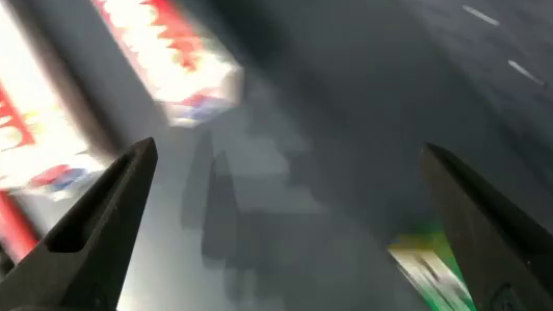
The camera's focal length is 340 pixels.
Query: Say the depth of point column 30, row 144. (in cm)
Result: about 15.7 centimetres
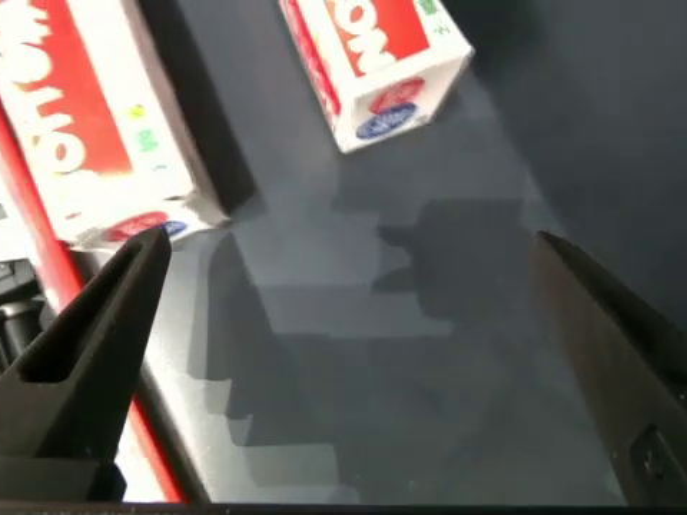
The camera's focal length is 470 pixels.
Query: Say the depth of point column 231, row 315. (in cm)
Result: about 16.5 centimetres
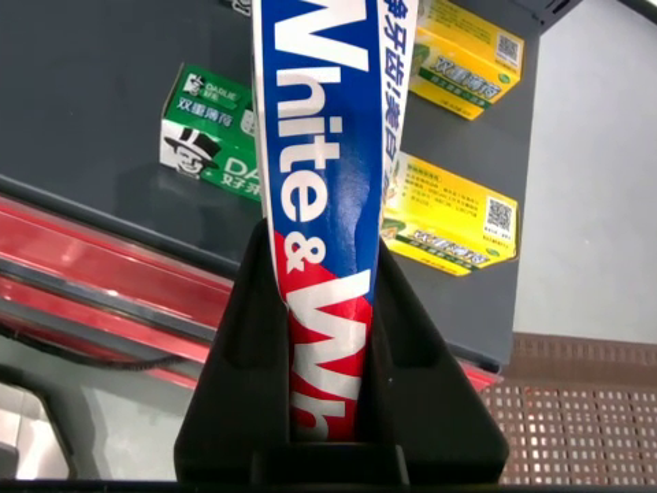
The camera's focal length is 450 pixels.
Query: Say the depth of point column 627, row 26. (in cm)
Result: about 235.3 centimetres
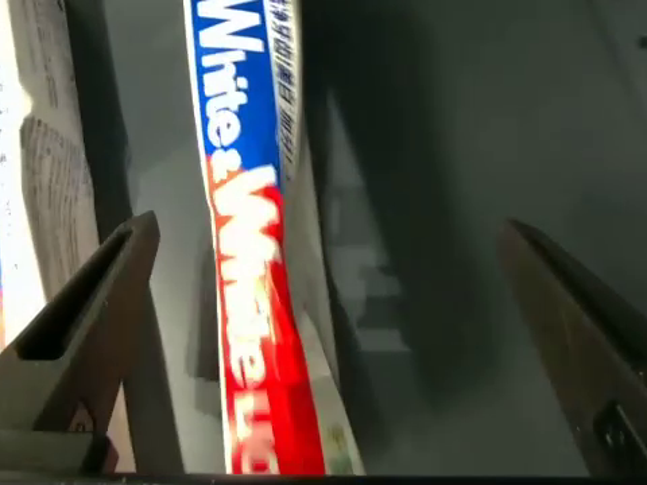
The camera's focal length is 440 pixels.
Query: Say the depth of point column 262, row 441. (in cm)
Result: about 11.5 centimetres
